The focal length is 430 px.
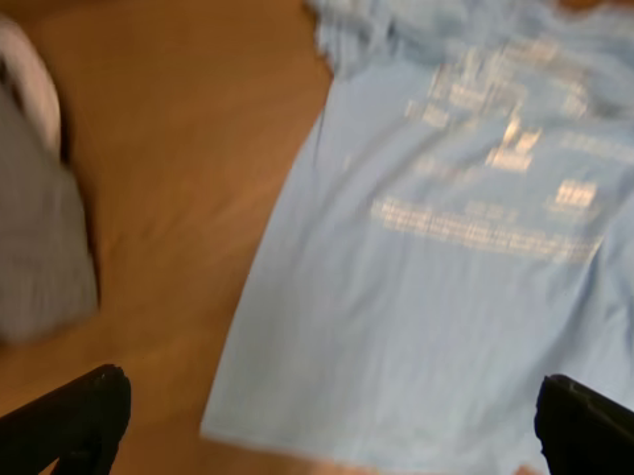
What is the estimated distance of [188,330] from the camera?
0.438 m

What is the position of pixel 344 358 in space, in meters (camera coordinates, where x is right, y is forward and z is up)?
(0.028, 0.439, -0.124)

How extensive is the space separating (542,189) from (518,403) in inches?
9.12

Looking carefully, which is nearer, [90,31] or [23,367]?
[23,367]

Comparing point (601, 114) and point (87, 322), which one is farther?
point (601, 114)

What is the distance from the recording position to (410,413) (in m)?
0.436

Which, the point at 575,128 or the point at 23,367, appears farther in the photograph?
the point at 575,128

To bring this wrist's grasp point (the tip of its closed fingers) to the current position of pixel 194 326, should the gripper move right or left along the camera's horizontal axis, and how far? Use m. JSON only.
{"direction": "left", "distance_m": 0.126}

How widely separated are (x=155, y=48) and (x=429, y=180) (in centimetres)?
32.7

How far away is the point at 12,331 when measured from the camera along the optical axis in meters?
0.373

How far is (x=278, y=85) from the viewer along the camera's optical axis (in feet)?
1.525

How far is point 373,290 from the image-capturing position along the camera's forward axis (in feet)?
1.464

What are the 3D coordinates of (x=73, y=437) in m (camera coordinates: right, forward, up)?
(-0.044, 0.078, -0.036)

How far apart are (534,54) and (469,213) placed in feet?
0.660

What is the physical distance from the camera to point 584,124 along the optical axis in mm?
469

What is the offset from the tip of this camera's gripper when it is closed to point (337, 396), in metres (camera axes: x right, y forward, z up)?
(0.018, 0.341, -0.128)

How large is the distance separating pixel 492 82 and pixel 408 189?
0.157 meters

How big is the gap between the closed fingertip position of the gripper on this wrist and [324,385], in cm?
36.1

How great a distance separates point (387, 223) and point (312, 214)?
80 mm

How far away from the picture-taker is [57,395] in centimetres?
7.8

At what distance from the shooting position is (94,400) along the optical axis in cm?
8.4

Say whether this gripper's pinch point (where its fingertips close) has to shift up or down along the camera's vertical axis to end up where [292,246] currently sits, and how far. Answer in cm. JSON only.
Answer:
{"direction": "up", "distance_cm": 2.5}

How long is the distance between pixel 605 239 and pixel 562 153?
0.106 metres

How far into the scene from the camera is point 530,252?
17.87 inches

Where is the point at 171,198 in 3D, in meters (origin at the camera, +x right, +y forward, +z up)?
(-0.150, 0.450, 0.040)
